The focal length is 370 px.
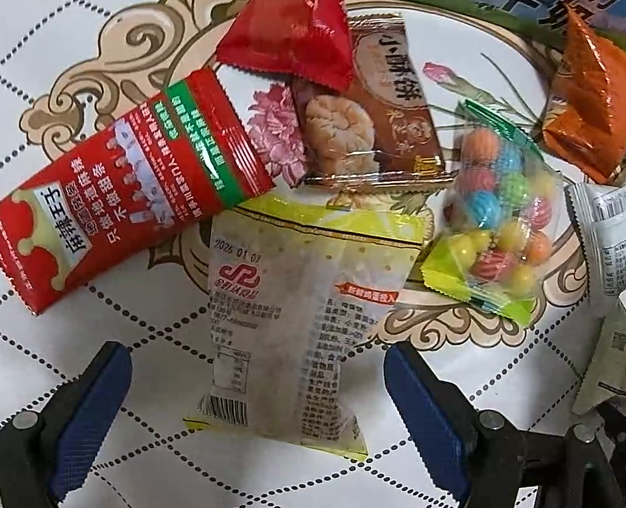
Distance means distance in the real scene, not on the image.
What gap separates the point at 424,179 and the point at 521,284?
68 millimetres

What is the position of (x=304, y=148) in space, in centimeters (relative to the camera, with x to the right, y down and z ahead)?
(-0.3, -4.2, 14.3)

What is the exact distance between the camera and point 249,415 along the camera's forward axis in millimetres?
153

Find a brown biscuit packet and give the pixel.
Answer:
[372, 103]

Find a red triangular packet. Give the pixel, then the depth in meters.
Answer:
(295, 15), 0.116 meters

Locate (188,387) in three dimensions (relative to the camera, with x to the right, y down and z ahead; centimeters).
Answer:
(-5.7, 6.4, 15.6)

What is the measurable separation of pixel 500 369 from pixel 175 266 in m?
0.168

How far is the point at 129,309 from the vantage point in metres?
0.148

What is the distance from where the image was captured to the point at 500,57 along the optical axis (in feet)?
0.518

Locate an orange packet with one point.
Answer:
[591, 103]

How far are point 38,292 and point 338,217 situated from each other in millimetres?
137

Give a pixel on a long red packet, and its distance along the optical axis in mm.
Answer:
(129,192), 131 mm

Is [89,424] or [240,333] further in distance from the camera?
[240,333]

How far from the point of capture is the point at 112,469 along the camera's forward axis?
15.2 cm

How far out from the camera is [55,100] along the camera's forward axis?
0.125m

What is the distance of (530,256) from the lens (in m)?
0.146

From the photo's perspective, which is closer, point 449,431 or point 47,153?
point 449,431

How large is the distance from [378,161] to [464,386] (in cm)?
11.6

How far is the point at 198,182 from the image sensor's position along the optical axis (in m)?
0.135

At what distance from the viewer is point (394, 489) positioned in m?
0.166

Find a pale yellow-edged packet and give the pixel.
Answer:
(283, 334)

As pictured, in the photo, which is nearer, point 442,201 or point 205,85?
point 205,85
